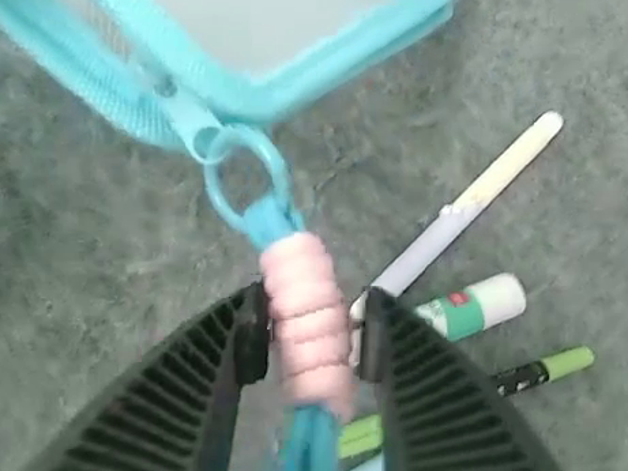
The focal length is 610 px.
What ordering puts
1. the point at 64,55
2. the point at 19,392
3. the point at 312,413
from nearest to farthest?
the point at 312,413
the point at 64,55
the point at 19,392

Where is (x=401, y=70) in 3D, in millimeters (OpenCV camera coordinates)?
(42, -81, 295)

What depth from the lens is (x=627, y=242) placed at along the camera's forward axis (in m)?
0.30

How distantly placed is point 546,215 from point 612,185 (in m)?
0.04

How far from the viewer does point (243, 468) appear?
0.832 feet

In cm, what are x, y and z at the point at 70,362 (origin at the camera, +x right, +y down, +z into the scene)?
(-9.7, 5.0, 24.9)

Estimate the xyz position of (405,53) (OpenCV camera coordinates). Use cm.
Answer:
(4.5, -8.9, 29.7)

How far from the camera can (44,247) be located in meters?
0.25

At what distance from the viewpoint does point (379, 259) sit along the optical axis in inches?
10.88

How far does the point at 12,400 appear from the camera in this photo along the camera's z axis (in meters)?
0.24

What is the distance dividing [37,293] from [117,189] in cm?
5.2

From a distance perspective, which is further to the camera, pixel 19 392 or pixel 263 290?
pixel 19 392

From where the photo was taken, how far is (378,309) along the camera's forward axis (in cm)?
12.3

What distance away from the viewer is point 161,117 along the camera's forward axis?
6.44 inches

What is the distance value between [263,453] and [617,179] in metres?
0.21

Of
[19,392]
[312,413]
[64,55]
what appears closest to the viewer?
[312,413]

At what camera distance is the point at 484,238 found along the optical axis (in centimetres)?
28.7

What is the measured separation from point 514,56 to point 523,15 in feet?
0.08

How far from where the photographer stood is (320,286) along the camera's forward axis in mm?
127

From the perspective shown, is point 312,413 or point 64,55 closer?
point 312,413

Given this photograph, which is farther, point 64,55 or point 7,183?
point 7,183

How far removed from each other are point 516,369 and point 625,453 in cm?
6.4

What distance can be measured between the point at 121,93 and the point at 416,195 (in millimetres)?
157
